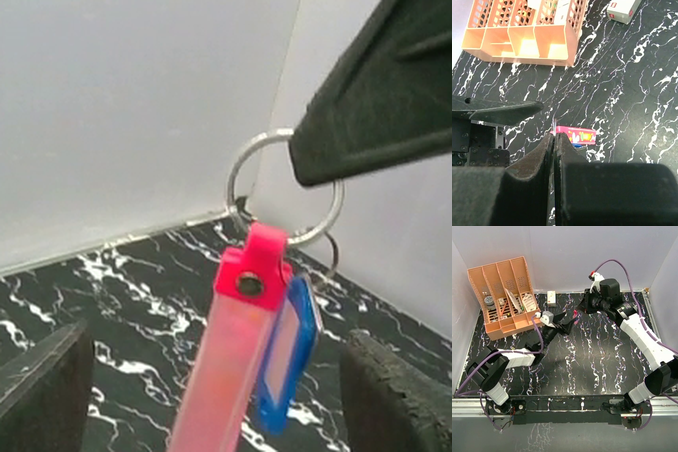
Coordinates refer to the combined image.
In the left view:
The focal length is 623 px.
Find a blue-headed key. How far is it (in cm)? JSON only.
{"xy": [288, 361], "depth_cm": 16.5}
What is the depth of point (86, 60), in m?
0.602
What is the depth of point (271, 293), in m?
0.160
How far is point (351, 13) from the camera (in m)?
0.719
